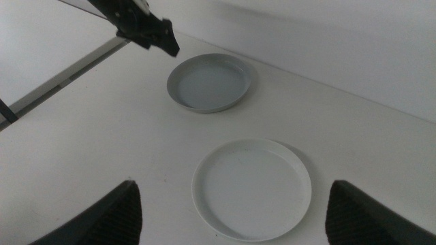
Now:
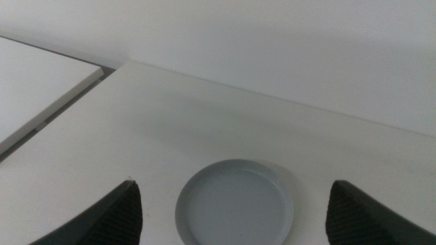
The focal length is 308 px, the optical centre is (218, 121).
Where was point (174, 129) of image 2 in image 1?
[196, 101]
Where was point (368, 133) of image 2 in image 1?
[396, 127]
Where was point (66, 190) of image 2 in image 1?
[87, 149]
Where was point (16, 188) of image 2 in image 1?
[39, 141]
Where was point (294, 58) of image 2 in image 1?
[330, 40]
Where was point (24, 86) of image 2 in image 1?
[51, 42]
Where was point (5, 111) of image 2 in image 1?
[31, 64]
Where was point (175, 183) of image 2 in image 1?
[193, 154]
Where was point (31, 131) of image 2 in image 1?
[56, 87]
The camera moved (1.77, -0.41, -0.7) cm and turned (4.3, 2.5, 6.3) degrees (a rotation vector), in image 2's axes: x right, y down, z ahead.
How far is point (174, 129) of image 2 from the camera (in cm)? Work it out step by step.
Match in image 1: (196, 101)
Lens distortion: small
With the camera's turn undone = (196, 101) rotated by (-4.3, -2.5, -6.3) degrees = (182, 127)
Disparity in x = 182 - 174 = 8 px, too small to triangulate
Depth by eye ~ 66.1 cm
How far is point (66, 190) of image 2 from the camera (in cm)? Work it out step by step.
Match in image 1: (87, 149)
Lens distortion: small
With the camera's turn undone = (87, 149) rotated by (-4.3, -2.5, -6.3) degrees = (75, 189)
Disparity in x = 75 - 66 = 9 px, too small to triangulate
Depth by eye ~ 58.4 cm
